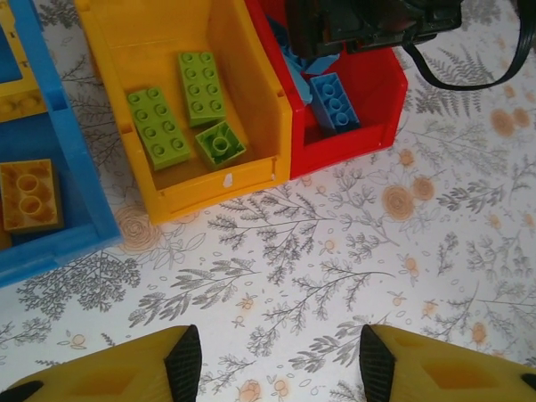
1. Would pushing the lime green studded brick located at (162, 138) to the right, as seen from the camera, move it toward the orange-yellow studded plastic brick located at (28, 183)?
no
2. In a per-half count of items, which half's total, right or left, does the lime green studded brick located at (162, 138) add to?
left
